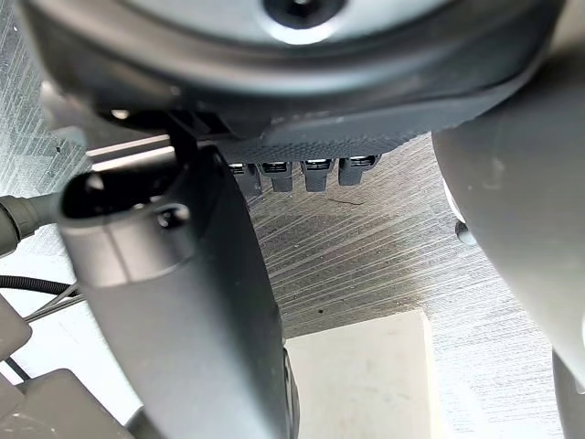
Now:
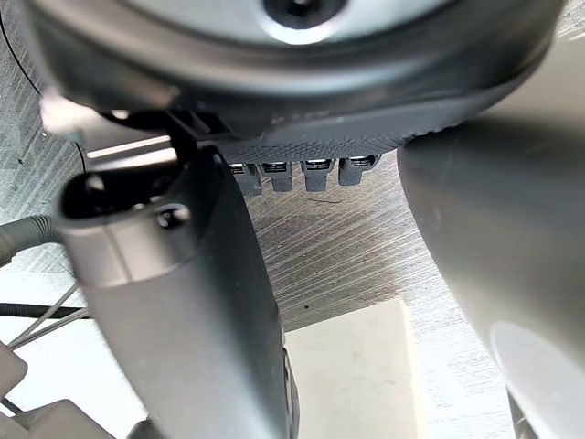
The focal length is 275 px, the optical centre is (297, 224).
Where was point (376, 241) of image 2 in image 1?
[398, 248]
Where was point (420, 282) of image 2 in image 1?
[444, 294]
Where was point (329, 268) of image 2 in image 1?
[347, 272]
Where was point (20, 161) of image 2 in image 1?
[58, 149]
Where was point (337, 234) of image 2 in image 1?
[357, 237]
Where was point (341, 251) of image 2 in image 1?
[360, 255]
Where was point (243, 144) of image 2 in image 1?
on the gripper
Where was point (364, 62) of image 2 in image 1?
on the gripper
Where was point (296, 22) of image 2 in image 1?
on the gripper
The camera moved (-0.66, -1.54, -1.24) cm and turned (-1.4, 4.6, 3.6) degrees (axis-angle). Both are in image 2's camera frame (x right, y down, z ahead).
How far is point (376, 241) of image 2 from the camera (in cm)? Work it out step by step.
Same point in image 1: (398, 248)
Lens distortion: small
Without the rotation = (398, 248) rotated by (1.4, -4.6, -3.6) degrees = (375, 235)
Parallax in y = 235 − 241 = -6 px, too small to triangulate
Depth ≈ 63.9 cm
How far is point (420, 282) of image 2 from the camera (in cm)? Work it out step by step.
Same point in image 1: (444, 294)
Lens distortion: small
Without the rotation = (444, 294) rotated by (1.4, -4.6, -3.6) degrees = (420, 276)
Parallax in y = 276 − 282 = -6 px, too small to triangulate
Depth ≈ 68.3 cm
